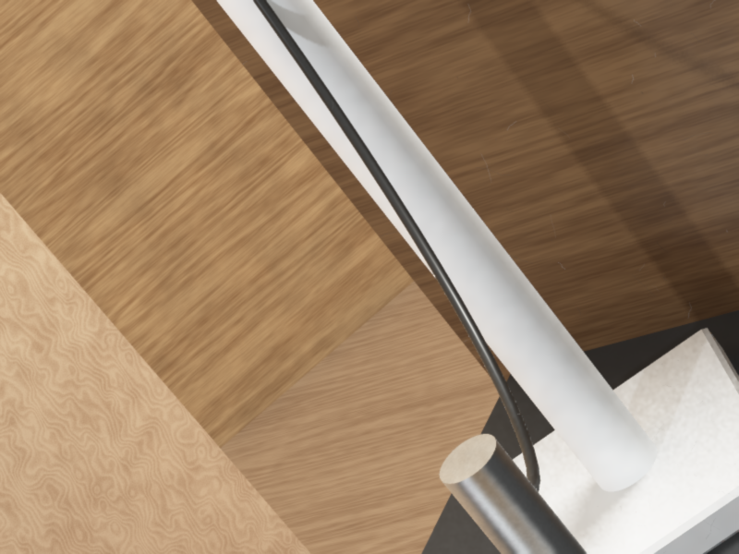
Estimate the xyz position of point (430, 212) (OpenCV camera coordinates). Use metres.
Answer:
(0.021, -0.021, 0.935)

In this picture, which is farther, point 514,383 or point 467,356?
point 467,356

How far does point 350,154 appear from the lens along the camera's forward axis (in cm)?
92.5

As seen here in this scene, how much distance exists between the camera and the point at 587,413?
97.3cm

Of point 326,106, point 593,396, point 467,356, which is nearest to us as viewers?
point 326,106

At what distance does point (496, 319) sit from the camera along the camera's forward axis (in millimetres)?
954

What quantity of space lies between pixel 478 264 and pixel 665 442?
0.106 m

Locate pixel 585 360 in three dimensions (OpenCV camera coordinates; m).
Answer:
(0.075, 0.029, 0.973)

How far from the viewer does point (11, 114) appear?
9.733 feet

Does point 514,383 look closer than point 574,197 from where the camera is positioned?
No

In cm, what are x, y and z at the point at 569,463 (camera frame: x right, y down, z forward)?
(7.3, 6.9, 102.4)

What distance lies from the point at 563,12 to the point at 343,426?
2022 mm

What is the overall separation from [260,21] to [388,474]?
6.493 ft

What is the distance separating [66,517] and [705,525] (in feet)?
1.161

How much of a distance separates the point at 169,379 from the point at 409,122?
2.058 meters

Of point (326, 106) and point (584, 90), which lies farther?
point (584, 90)

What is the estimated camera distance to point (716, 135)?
1009 millimetres

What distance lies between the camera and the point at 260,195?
10.106ft

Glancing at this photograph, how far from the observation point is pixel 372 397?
9.874 feet

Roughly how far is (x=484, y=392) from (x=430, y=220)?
1937mm

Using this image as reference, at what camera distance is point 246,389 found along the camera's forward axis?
10.283 feet

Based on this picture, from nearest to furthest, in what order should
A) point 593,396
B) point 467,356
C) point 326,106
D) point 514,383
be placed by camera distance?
point 326,106
point 593,396
point 514,383
point 467,356

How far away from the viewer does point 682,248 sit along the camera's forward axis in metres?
1.055
